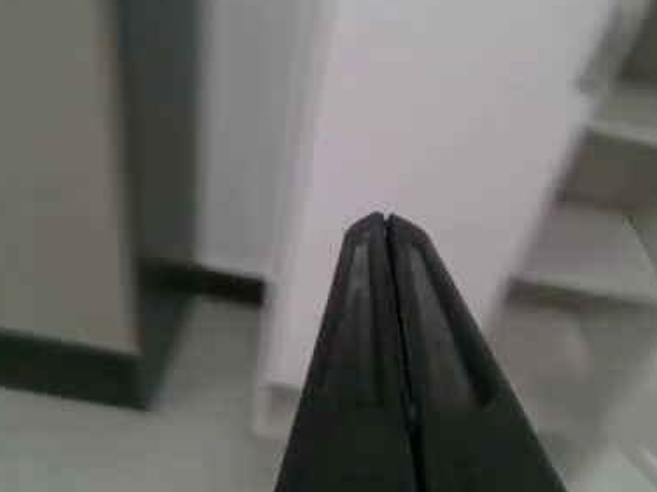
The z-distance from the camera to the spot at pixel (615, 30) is 42 centimetres.
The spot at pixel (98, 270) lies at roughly 61 centimetres from the camera.
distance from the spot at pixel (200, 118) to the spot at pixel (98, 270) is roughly 26 centimetres
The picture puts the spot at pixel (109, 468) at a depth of 75 centimetres.
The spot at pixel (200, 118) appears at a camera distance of 76 centimetres.
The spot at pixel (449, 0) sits 42 centimetres from the camera.
